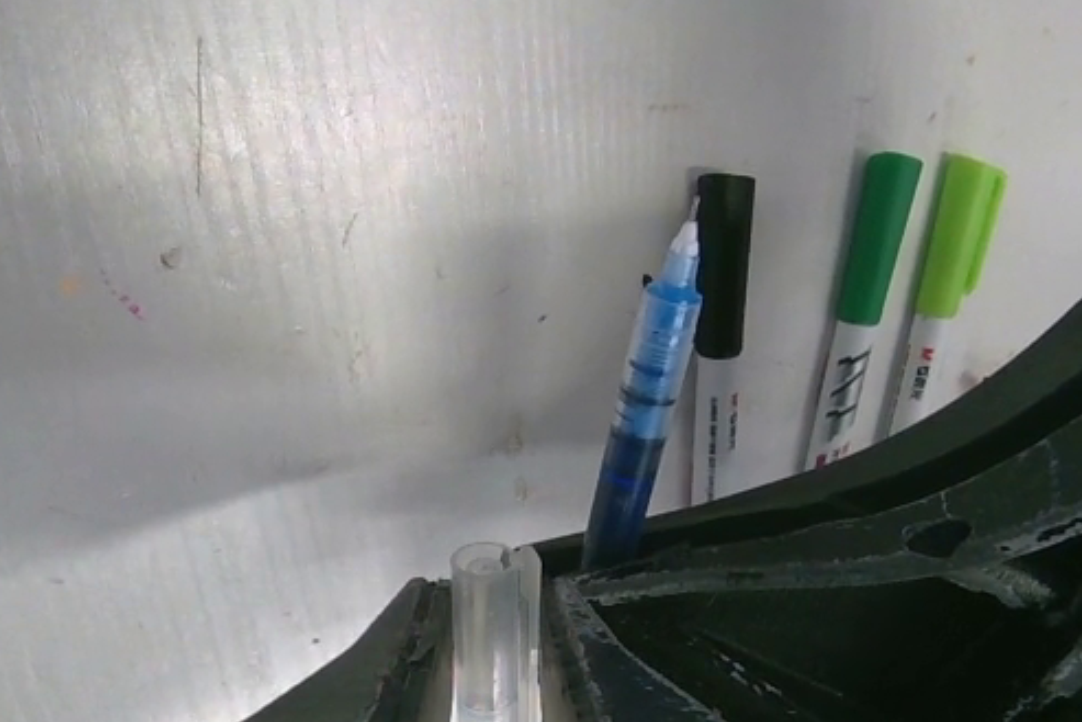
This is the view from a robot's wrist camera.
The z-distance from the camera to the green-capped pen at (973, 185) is 22.0 cm.
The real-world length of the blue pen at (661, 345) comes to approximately 6.0 cm.
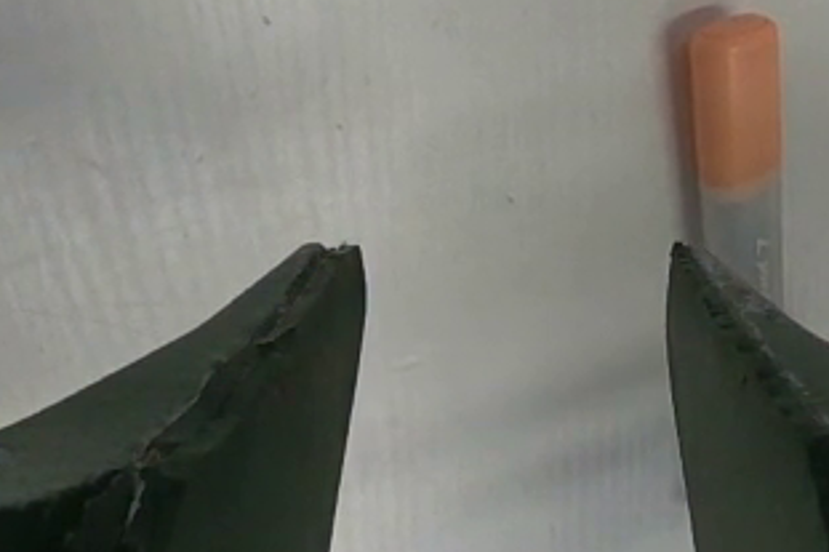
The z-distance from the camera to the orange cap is 25.3 cm.
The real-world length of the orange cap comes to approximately 4.4 cm.
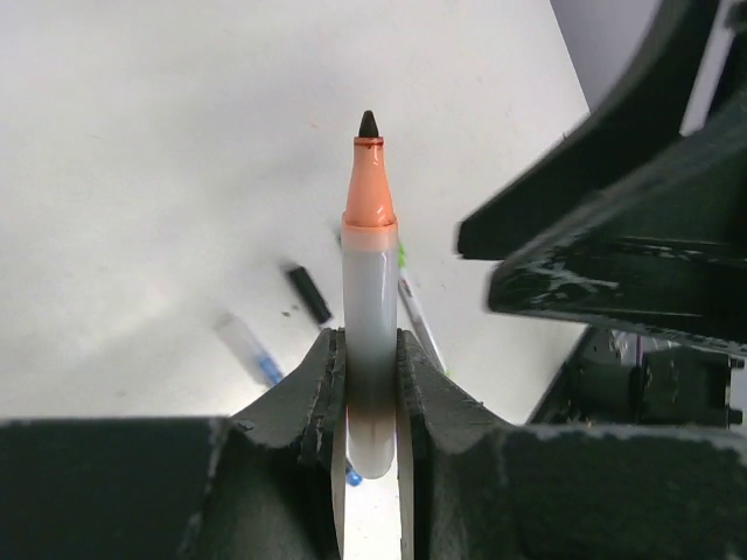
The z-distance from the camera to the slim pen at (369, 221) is 10.8 cm.
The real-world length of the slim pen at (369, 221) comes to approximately 10.1 cm.
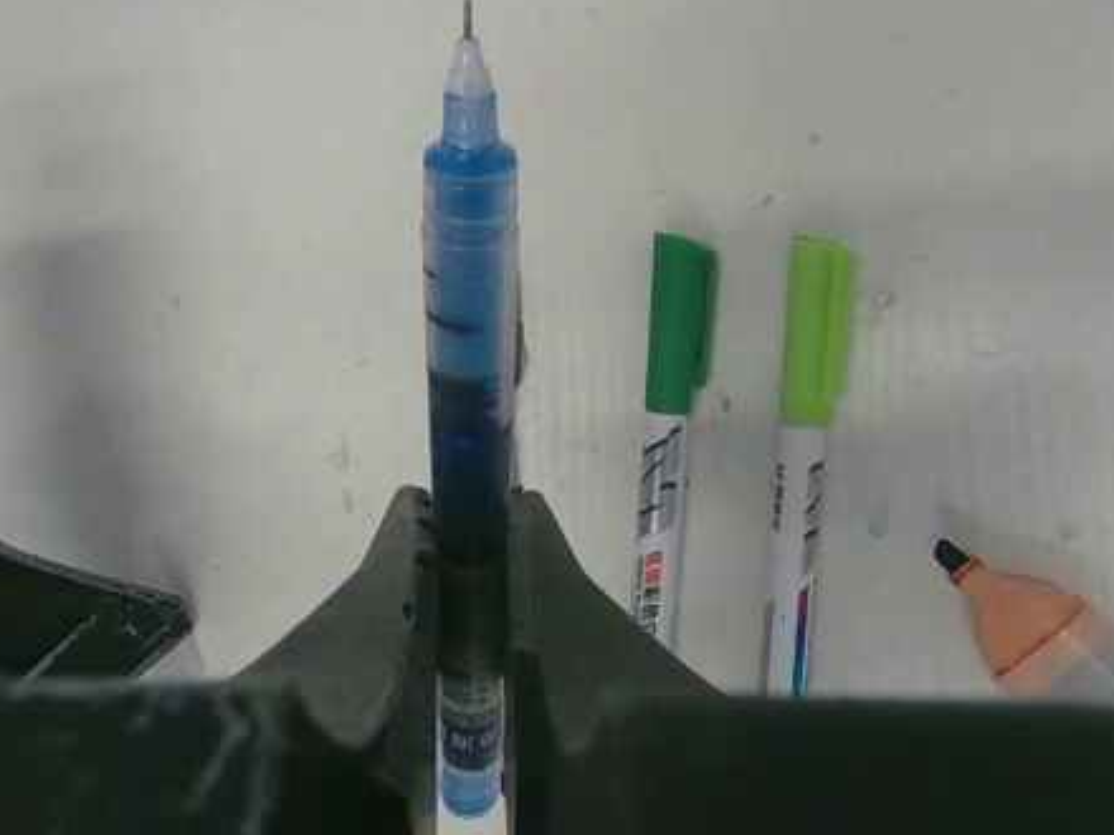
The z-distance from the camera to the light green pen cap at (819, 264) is 21.0 cm.
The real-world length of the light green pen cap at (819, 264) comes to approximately 4.0 cm.
